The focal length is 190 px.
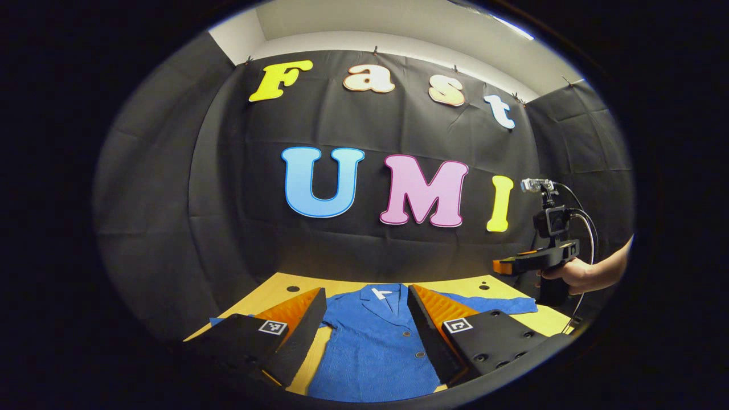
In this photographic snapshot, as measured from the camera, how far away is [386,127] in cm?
64.0

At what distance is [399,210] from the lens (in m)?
0.68

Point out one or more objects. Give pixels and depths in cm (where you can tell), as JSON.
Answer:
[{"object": "blue buttoned garment", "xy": [376, 347]}, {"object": "white label", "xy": [381, 293]}, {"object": "yellow table", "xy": [267, 291], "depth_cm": 53.6}]

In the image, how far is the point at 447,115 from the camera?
0.62 metres

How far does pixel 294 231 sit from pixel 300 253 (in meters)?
0.11

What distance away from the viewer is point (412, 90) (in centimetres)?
60.8

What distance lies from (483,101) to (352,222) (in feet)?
2.96

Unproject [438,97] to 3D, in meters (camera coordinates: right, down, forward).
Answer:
(0.328, -0.564, 0.607)

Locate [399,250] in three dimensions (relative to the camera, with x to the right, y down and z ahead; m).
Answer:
(0.144, 0.187, 0.716)

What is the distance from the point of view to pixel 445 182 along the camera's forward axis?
0.66m

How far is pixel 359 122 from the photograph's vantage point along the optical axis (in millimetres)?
641

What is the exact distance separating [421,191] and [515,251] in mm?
672

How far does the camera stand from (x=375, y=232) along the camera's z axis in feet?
2.31

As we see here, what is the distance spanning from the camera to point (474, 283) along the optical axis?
2.235 ft

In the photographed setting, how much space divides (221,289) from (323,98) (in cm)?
107.2
